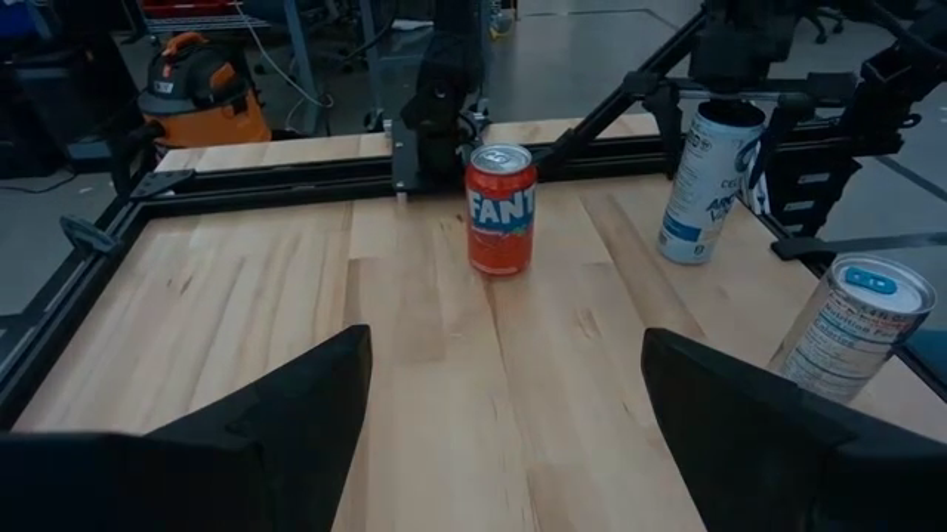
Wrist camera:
The gripper needs to line up with the white-and-blue can near <725, 133>; what side-to-side move does that take? -> Right: 8.0 inches
Give me the depth of the silver-grey can near <869, 305>. -> 10.7 inches
Do you need to move left to be aligned with the silver-grey can near <869, 305>? Return a boolean. -> False
How deep is the white-and-blue can near <725, 133> relative to the fingertips, in the gripper's pointing direction? -> 12.9 inches
